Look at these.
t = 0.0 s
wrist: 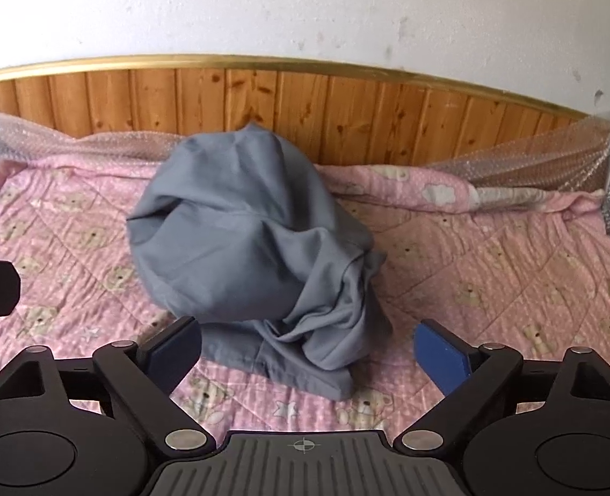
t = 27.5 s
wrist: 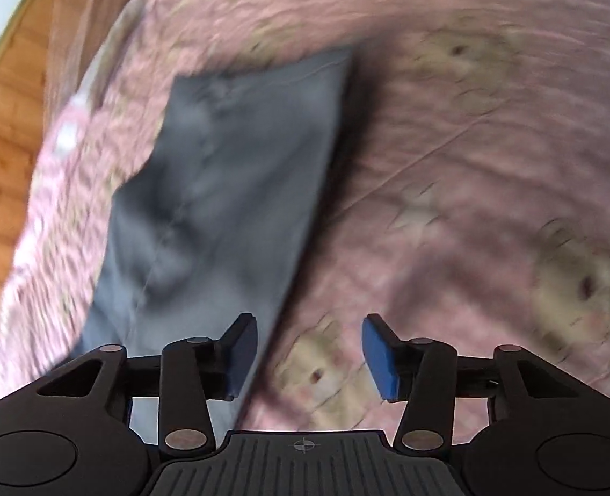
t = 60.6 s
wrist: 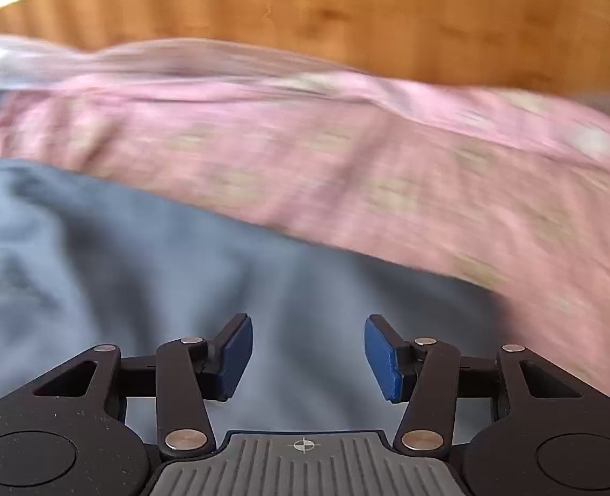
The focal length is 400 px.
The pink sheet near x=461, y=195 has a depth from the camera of 393 millimetres.
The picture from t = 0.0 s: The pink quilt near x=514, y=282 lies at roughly 577 millimetres from the camera.
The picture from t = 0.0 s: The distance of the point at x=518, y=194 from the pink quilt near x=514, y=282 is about 211 millimetres.
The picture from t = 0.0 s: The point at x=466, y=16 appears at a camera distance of 555 millimetres.
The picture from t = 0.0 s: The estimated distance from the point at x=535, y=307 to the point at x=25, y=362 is 621 millimetres.
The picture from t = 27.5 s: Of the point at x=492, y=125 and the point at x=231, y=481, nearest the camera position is the point at x=231, y=481.
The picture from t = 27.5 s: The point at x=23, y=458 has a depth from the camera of 46 millimetres.
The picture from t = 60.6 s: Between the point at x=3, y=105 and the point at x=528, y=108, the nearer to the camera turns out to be the point at x=528, y=108.
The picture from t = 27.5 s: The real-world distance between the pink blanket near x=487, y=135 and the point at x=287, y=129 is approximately 115 millimetres.
